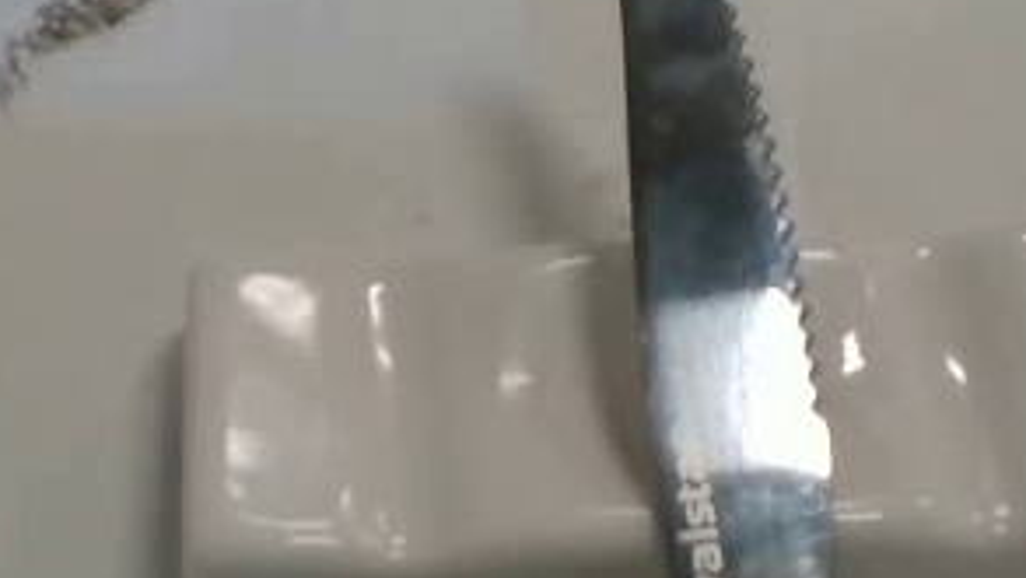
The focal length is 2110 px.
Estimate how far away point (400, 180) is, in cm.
25.5
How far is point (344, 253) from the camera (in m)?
0.250
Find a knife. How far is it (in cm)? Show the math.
Location: (744, 460)
Edges: (665, 535), (832, 520)
Size in pixels = sqrt((832 - 665)^2 + (535 - 520)^2) = 168 px
Real size: about 1.7 cm
Depth = focal length * real size / size in pixels = 2110 * 1.7 / 168 = 21.4 cm
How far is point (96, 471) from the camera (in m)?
0.237
